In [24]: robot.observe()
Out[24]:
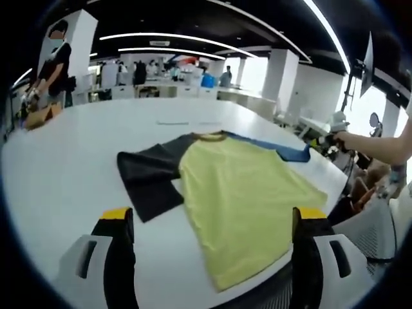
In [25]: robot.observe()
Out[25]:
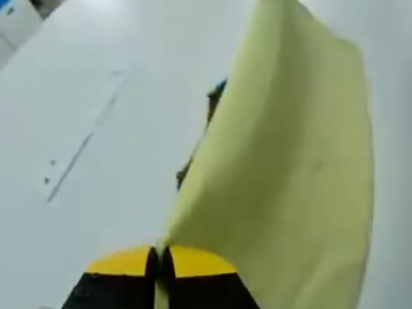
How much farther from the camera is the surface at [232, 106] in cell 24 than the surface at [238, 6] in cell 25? 583 mm.
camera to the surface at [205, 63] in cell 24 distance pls 5308 mm.
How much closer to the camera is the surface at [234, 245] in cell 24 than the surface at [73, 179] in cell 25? 180 mm.
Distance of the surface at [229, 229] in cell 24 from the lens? 200 mm.
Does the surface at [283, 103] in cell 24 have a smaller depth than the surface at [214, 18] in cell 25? No.
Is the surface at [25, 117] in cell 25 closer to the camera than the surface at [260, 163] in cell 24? No.
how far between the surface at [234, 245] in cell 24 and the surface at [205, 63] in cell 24 6642 mm.
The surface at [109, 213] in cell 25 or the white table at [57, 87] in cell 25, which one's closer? The surface at [109, 213] in cell 25.
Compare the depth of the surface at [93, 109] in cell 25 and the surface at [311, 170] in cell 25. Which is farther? The surface at [93, 109] in cell 25.
